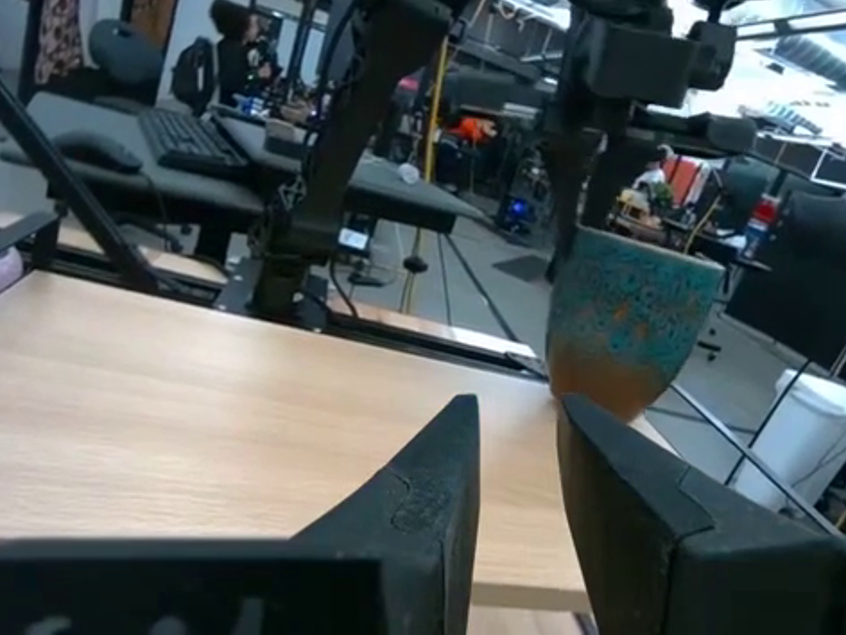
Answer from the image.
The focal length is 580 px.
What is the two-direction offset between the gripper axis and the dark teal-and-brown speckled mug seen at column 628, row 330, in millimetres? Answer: Right 85 mm, down 75 mm
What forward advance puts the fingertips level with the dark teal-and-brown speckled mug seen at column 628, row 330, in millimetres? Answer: Approx. 226 mm
